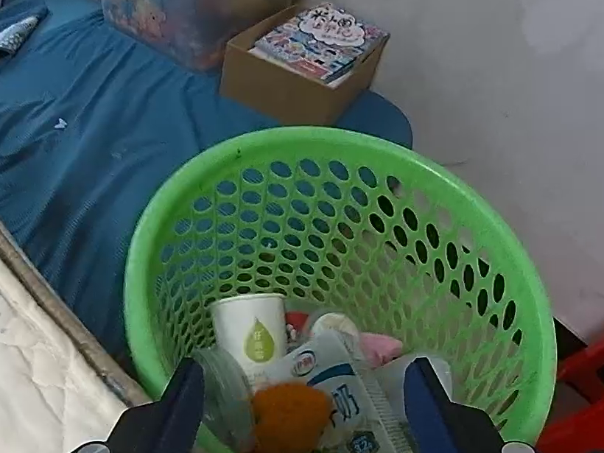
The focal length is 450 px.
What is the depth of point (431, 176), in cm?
33.3
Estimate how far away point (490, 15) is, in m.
0.67
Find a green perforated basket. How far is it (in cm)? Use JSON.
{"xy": [340, 219], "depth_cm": 38.4}
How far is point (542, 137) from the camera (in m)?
0.74
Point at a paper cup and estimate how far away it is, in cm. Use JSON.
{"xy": [250, 322], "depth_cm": 35.2}
